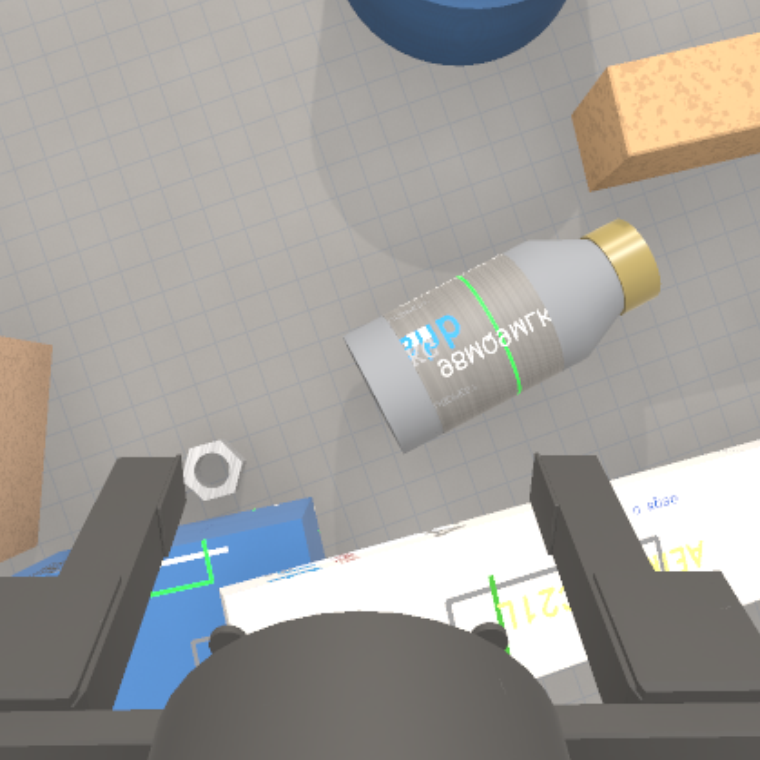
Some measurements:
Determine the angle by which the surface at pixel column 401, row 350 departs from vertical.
around 68°

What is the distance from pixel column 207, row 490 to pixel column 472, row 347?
around 10.7cm

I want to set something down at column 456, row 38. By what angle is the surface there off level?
around 89°

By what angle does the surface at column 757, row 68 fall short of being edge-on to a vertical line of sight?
around 90°

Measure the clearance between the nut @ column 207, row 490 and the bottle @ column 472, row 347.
around 5.2cm

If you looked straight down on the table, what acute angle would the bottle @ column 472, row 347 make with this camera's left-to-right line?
around 28°

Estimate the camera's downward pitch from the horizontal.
around 88°

